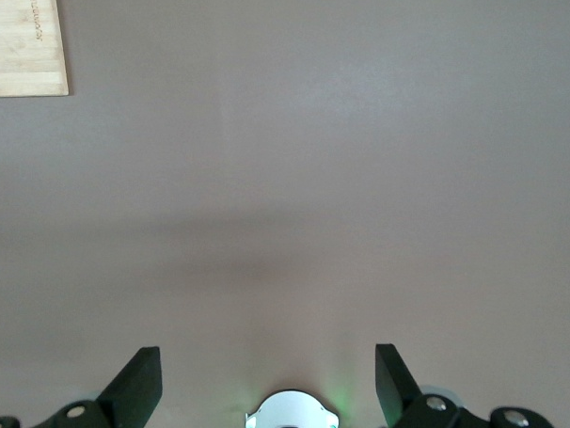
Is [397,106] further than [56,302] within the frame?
No

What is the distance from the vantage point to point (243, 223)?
0.661 meters

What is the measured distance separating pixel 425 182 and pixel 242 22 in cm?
41.0

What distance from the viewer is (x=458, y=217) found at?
638 millimetres

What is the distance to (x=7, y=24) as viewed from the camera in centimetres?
61.1

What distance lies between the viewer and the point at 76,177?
66.0 cm

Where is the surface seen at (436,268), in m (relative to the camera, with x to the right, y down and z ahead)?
(0.278, 0.100, 0.657)

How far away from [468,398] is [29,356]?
0.883 m

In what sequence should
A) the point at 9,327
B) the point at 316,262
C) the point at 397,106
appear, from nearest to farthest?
the point at 397,106 < the point at 316,262 < the point at 9,327

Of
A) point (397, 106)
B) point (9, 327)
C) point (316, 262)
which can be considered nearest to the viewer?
point (397, 106)

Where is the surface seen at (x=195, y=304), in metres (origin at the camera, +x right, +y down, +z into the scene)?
(-0.171, 0.172, 0.694)

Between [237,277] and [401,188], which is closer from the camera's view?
[401,188]

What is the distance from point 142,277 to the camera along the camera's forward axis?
689 millimetres

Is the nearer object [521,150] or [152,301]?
[521,150]

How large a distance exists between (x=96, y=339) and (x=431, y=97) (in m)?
0.769

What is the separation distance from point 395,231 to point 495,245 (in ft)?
0.599

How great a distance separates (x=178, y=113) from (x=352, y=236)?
37.3cm

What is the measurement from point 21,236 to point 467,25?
0.868 meters

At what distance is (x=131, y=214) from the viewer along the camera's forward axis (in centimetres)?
66.8

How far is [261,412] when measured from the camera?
72.0cm

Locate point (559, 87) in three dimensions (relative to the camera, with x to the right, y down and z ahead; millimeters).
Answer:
(454, -209, 589)

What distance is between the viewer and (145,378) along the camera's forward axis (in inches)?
5.26

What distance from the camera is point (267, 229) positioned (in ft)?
2.166
